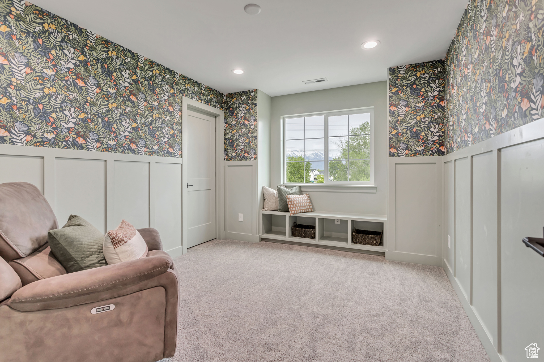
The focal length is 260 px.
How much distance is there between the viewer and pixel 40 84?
2.09 metres

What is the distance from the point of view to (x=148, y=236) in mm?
2031

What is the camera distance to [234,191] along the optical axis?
4312 millimetres

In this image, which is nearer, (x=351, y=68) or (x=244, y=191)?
(x=351, y=68)

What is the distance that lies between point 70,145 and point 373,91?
12.3 feet

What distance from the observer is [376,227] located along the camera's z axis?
384 centimetres

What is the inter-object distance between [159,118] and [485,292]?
345 centimetres

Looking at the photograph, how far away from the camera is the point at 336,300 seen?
2.23 metres

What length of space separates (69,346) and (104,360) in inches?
6.7

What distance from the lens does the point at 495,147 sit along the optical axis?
142 centimetres

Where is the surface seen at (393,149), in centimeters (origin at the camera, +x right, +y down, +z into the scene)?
(150, -39, 323)

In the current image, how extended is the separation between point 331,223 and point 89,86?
351 centimetres

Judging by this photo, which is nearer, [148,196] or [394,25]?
[394,25]

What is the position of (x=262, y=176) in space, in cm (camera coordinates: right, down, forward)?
(-15, -7, 428)

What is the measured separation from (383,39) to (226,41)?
5.11 feet

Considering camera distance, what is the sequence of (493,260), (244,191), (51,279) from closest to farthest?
(51,279) → (493,260) → (244,191)

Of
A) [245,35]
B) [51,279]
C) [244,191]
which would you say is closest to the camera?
[51,279]

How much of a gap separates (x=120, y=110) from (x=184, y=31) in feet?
3.42

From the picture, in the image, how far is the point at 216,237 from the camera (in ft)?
14.4

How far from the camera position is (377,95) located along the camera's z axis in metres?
3.83

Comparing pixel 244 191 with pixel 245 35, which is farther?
pixel 244 191

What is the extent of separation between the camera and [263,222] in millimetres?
4262

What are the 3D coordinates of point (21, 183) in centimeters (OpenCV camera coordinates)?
(-154, 2, 161)
